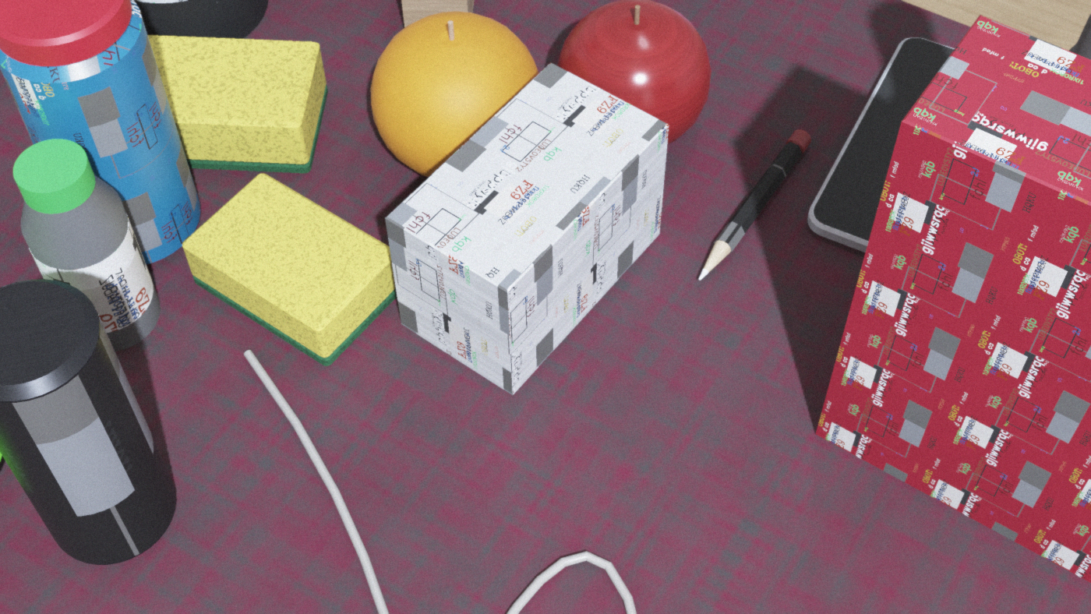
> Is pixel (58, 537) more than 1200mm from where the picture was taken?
No
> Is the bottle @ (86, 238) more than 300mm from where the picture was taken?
Yes
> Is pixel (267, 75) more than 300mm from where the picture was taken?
Yes
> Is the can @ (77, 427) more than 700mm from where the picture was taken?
No
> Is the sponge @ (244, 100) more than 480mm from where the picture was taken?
Yes
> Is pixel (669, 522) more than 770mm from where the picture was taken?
No
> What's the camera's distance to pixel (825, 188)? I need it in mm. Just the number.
706
